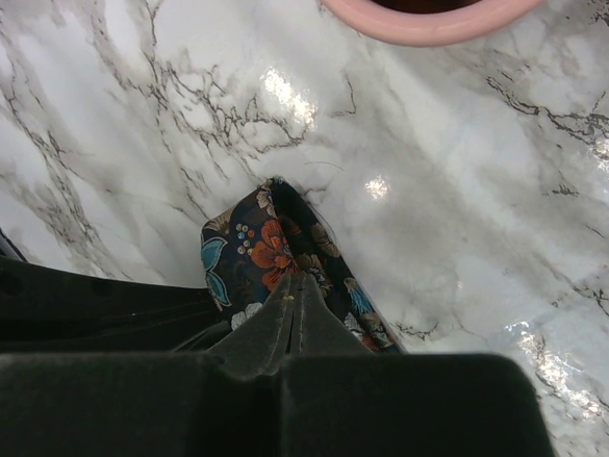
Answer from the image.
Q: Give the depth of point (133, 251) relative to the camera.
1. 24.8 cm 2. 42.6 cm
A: 1.
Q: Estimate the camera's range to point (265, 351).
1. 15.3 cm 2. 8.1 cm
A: 2.
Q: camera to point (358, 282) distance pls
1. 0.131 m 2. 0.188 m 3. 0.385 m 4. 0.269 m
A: 2.
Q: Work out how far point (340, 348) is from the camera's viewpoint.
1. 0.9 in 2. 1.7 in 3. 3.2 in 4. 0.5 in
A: 3.
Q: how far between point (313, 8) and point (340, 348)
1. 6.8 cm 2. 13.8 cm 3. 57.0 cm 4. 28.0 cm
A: 2.
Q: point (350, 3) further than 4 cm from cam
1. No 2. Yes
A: 2.
